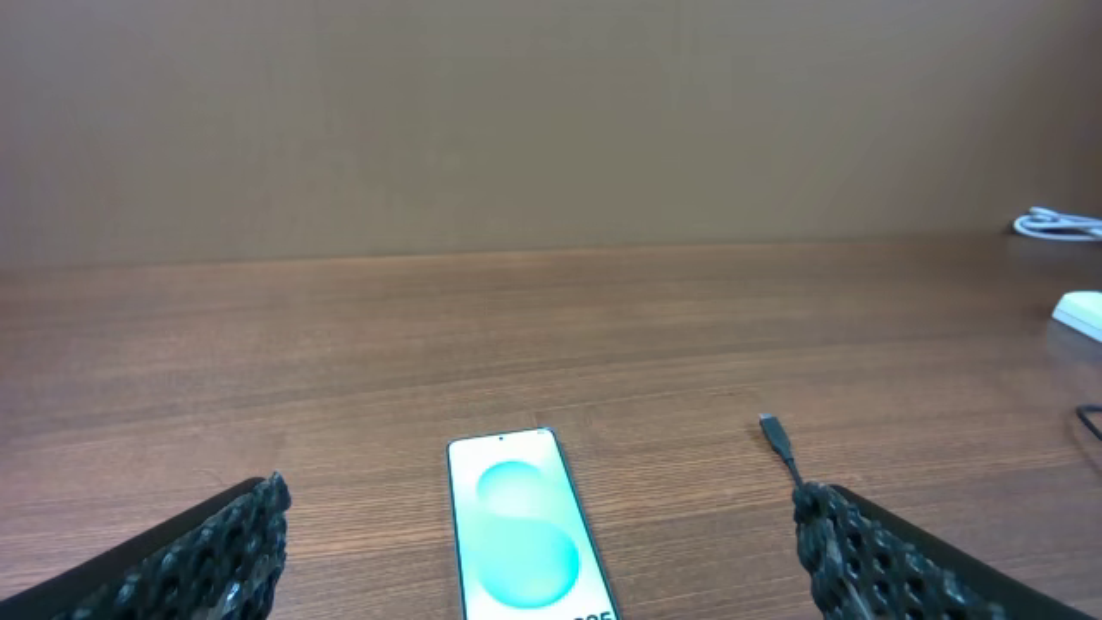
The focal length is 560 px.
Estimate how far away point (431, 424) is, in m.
0.372
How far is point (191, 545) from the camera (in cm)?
7.3
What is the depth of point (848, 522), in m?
0.086
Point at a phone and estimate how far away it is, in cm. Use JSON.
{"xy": [526, 550], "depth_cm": 28.1}
